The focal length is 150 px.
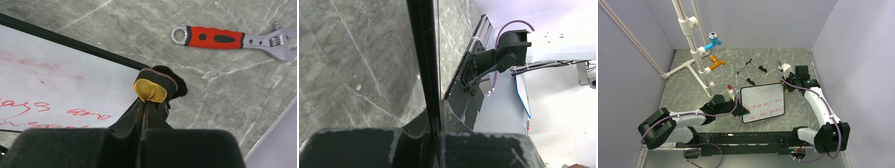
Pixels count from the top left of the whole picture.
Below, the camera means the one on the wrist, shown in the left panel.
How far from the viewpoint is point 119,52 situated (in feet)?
0.873

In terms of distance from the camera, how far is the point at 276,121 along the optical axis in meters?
0.329

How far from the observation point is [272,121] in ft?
1.078

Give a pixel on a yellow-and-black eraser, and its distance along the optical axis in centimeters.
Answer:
[155,87], 13.6 centimeters

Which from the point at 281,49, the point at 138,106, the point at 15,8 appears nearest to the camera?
the point at 138,106

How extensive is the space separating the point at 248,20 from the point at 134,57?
0.737 feet

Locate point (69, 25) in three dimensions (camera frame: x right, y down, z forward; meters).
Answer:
(-0.136, -0.096, 0.249)

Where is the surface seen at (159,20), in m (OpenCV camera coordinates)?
(0.015, -0.110, 0.264)

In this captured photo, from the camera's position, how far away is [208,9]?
27.1 centimetres

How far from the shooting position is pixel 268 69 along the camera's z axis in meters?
0.306

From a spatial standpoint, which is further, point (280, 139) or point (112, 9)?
point (280, 139)

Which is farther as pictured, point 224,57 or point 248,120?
point 248,120

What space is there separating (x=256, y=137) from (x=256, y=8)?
0.268m

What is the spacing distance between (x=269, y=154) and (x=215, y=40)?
0.295 metres

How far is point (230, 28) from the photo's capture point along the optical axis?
0.282 m

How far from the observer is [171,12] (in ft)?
0.867

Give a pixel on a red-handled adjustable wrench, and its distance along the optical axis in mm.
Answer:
[217,36], 265 mm

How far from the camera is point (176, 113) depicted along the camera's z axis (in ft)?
0.979

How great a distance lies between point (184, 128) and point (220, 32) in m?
0.193

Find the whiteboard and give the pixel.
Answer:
(52, 70)
